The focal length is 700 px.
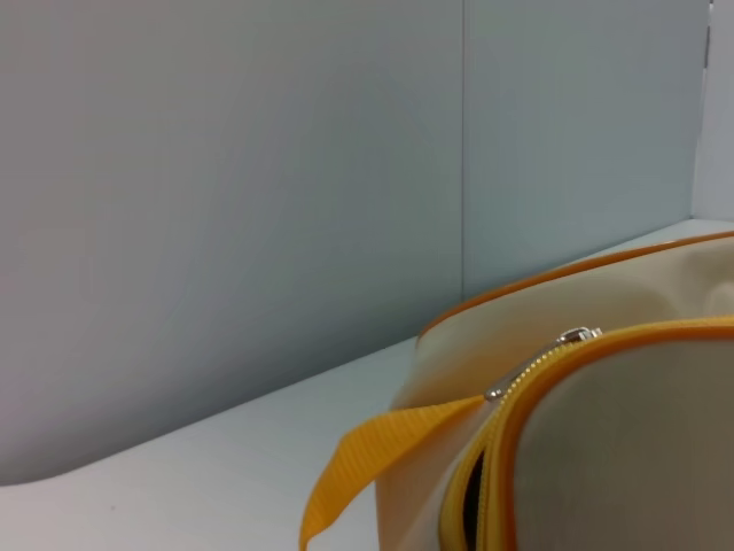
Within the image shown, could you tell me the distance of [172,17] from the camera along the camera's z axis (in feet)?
1.257

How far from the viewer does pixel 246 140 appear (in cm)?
43.0

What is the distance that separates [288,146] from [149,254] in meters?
0.113

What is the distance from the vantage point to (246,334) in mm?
462

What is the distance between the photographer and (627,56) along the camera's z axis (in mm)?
694

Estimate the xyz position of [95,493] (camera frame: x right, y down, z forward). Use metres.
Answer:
(-0.128, 0.104, 0.343)

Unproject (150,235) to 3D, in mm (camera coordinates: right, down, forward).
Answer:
(-120, -25, 403)

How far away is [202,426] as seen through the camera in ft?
1.314

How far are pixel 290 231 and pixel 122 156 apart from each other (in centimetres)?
12.4

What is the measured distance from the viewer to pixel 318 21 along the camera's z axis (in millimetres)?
445

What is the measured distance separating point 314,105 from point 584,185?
34.5 centimetres

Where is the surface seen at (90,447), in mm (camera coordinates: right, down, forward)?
(-155, 97, 406)

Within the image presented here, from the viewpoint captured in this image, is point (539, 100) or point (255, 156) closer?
point (255, 156)

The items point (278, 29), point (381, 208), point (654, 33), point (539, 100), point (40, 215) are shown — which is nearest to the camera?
point (40, 215)

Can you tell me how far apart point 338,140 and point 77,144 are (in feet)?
0.573

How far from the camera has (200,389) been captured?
447 millimetres

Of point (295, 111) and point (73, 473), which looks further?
point (295, 111)

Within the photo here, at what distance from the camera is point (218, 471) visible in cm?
35.7

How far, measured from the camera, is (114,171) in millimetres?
381

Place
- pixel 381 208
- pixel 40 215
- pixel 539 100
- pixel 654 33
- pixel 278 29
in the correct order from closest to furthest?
pixel 40 215
pixel 278 29
pixel 381 208
pixel 539 100
pixel 654 33

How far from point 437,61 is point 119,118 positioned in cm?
24.8

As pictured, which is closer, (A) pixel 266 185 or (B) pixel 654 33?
(A) pixel 266 185

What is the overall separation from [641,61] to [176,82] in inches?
20.22
